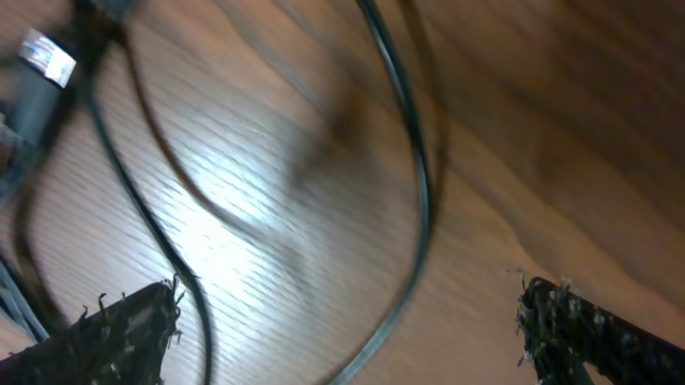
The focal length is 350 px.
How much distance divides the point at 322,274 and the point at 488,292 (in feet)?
0.238

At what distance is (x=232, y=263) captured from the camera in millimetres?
155

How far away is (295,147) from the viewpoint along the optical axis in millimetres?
139

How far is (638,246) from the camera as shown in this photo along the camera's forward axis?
0.459 ft

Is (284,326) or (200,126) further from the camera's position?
(284,326)

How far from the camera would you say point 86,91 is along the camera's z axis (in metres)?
0.139

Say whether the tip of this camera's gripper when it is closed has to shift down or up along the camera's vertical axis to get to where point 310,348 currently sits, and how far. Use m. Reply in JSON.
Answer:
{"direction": "down", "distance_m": 0.039}

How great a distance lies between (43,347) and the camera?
0.065 m

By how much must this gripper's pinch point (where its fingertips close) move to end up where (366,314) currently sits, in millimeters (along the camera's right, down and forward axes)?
(12, 21, 62)

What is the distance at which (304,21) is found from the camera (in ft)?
0.416

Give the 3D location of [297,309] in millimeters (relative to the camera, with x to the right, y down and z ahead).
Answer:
(-19, 54, 159)

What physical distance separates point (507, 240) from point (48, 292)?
21.3 cm

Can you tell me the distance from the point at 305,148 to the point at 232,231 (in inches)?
1.94

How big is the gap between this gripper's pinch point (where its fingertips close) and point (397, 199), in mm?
61

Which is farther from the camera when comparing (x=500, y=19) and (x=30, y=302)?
(x=30, y=302)

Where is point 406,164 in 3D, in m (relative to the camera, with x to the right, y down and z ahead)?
(0.026, -0.011, 0.138)

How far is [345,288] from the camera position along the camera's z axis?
0.505 feet

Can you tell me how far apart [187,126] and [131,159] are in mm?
30

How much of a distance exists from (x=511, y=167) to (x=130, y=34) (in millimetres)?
156

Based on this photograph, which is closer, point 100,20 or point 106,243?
point 100,20

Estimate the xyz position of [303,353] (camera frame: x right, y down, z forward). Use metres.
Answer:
(-0.017, 0.077, 0.165)

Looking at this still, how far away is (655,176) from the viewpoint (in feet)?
0.434

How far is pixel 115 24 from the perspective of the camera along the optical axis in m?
0.132

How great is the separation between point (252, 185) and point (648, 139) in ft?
0.505

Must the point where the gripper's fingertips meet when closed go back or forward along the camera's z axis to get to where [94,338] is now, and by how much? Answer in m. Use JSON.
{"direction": "back", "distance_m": 0.024}
